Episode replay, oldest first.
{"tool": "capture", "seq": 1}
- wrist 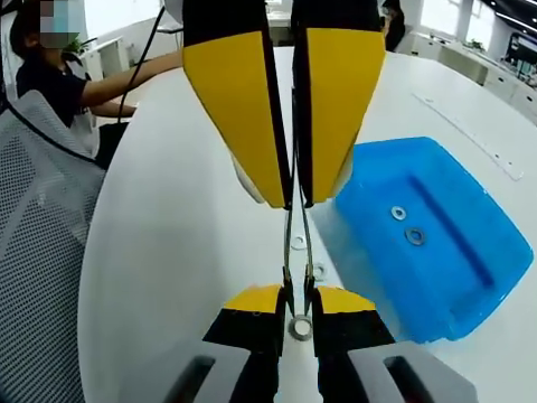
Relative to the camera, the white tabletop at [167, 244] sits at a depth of 0.188 m.
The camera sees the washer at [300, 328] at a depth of 0.141 m.
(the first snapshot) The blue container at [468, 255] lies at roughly 0.156 m from the camera.
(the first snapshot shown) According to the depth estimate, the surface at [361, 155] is 0.190 m from the camera.
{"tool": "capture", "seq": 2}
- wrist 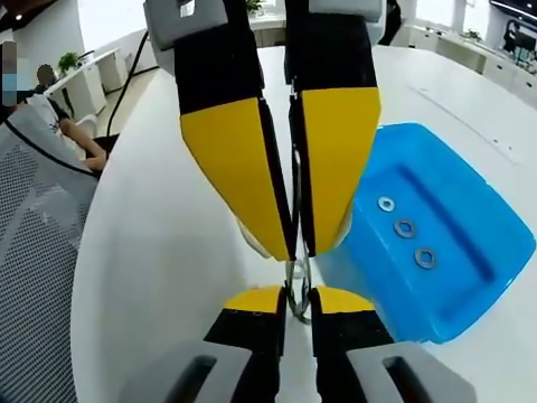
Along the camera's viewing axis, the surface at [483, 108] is 0.330 m out.
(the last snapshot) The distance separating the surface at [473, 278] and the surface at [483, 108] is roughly 0.457 m.
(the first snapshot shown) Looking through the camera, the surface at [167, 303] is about 0.153 m away.
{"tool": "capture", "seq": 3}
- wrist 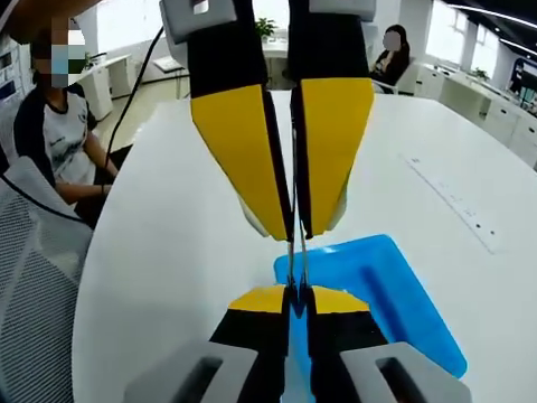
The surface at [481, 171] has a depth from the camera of 0.394 m.
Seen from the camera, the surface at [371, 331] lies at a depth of 0.065 m.
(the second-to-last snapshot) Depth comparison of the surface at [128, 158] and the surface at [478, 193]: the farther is the surface at [128, 158].
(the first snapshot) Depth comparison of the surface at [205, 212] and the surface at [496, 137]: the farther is the surface at [496, 137].
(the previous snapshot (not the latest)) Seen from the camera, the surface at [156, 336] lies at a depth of 0.134 m.
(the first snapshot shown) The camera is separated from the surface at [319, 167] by 0.059 m.
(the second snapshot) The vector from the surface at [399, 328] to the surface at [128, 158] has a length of 0.349 m.
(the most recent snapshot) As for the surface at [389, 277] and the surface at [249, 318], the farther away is the surface at [389, 277].
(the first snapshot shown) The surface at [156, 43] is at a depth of 3.103 m.
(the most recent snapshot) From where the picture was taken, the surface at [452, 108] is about 2.117 m away.
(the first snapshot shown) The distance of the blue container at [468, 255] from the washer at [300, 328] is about 0.164 m.
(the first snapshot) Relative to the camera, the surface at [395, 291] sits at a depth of 0.137 m.
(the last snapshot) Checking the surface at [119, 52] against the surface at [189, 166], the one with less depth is the surface at [189, 166].
